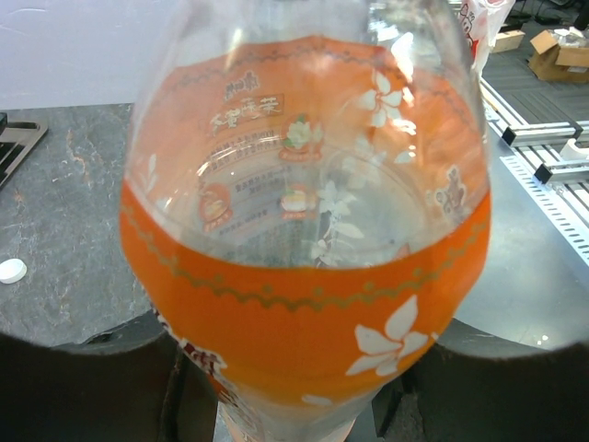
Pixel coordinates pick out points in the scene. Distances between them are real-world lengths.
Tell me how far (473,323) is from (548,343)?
8.9cm

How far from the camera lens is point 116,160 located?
63.4 cm

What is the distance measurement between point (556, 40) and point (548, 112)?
0.558 meters

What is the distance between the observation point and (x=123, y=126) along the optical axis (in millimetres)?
702

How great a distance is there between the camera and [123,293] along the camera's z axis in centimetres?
46.6

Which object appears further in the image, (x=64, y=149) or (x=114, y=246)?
(x=64, y=149)

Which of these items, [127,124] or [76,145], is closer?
[76,145]

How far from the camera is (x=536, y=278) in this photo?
50.2 centimetres

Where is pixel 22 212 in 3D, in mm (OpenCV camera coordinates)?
(-425, -16, 547)

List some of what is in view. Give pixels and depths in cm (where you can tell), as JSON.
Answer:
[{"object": "orange bottle", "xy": [304, 304]}, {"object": "loose cap", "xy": [13, 270], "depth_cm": 47.2}]

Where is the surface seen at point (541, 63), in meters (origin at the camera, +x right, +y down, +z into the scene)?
(1.636, -1.079, 2.412)

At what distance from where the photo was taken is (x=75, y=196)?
574 millimetres

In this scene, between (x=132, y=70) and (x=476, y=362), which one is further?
(x=132, y=70)

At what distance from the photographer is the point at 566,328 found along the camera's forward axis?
45.4cm

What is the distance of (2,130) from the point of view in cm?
64.9

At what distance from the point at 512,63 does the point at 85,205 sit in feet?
9.719

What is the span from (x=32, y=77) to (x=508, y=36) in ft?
10.038

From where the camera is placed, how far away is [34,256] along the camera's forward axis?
49.6cm
